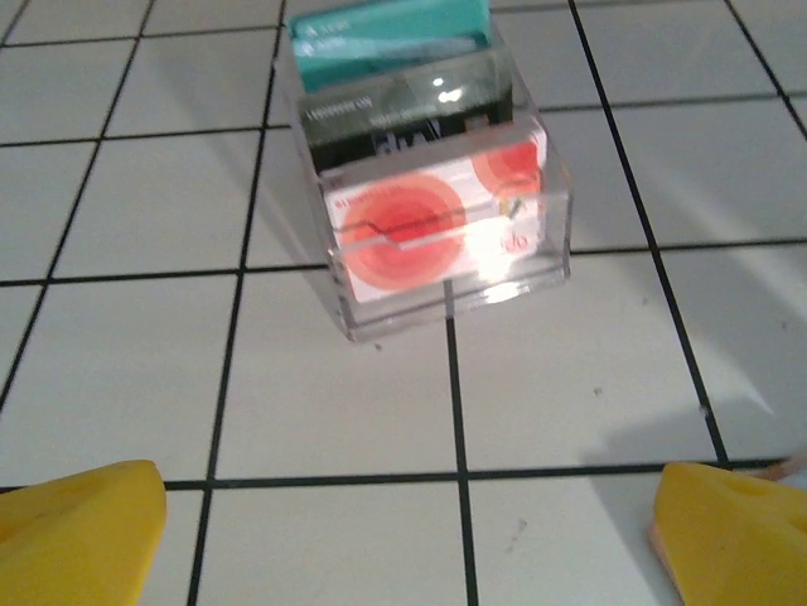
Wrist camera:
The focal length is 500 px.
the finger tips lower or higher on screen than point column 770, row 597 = higher
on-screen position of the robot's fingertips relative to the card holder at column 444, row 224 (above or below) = below
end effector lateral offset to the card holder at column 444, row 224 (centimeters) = right by 1.6
